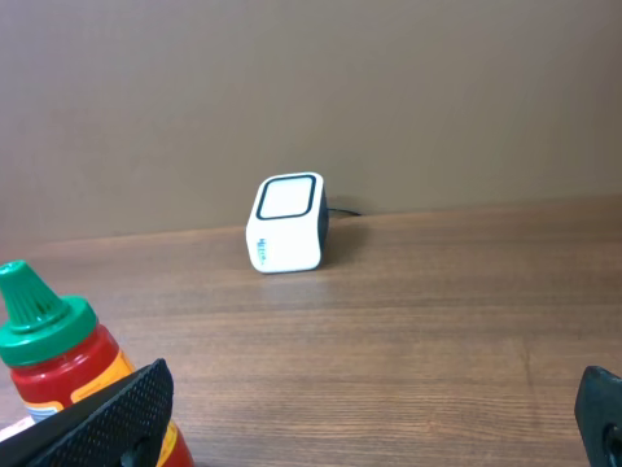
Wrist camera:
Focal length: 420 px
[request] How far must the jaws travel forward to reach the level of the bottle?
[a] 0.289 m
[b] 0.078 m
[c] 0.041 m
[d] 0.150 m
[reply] [b] 0.078 m
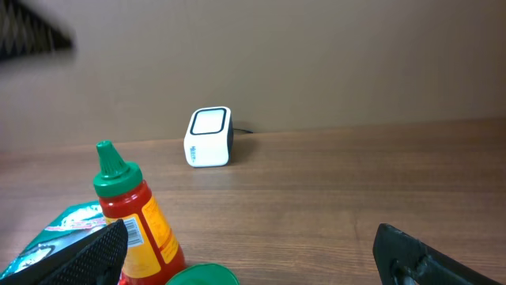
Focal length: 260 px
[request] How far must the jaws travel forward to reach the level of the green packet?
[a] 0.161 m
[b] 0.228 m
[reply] [b] 0.228 m
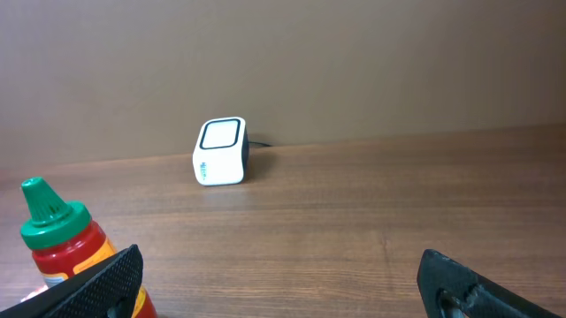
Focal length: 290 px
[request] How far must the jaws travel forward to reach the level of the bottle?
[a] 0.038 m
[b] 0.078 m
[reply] [b] 0.078 m
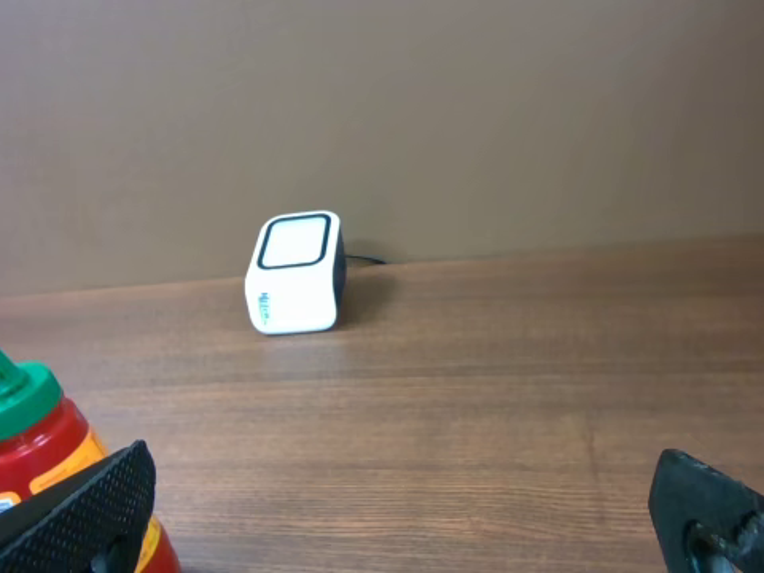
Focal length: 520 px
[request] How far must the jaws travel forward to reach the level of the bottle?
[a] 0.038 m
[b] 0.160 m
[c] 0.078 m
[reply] [c] 0.078 m
